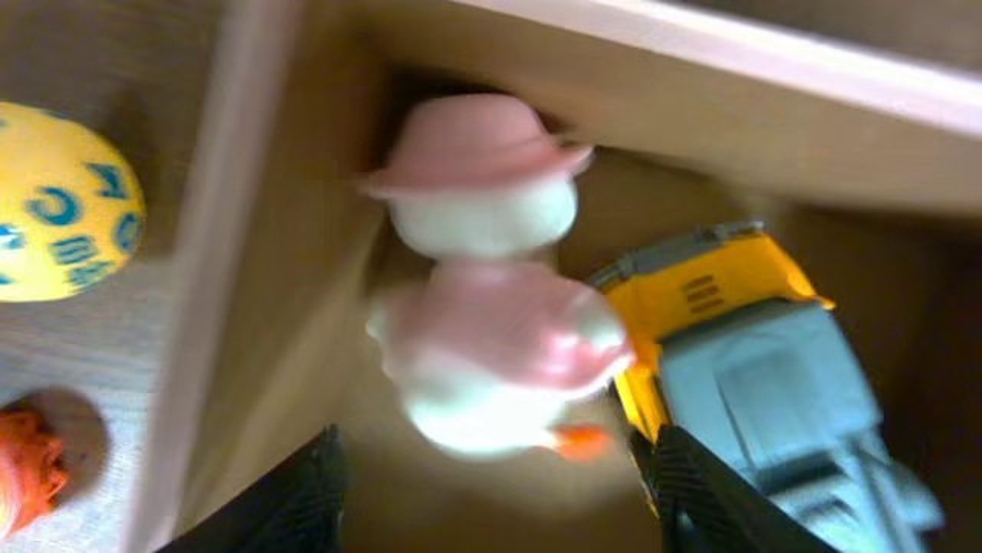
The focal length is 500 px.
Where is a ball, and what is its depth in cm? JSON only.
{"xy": [72, 209], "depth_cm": 15.9}
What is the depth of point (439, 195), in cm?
13.1
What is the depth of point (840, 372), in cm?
10.7
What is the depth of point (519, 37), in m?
0.103
